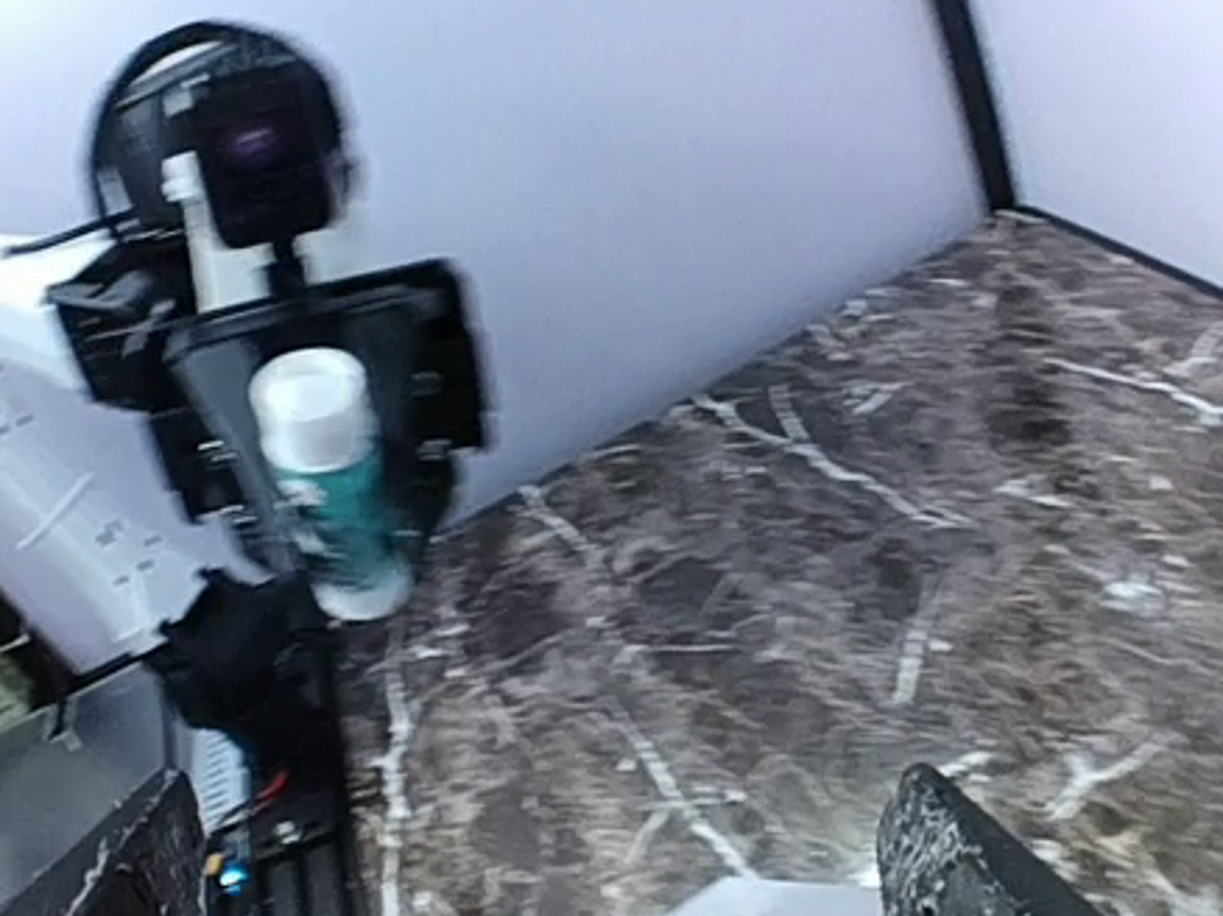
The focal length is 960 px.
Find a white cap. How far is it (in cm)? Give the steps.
Location: (314, 400)
Edges: (298, 350), (328, 469)
Size in the image = √((328 - 298)² + (469 - 350)²) = 123 px
Real size ≈ 2.7 cm
Distance from the camera = focal length · real size / size in the image = 960 · 2.7 / 123 = 21.1 cm
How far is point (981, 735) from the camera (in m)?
0.422
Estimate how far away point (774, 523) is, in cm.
62.3
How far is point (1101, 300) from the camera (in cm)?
64.9
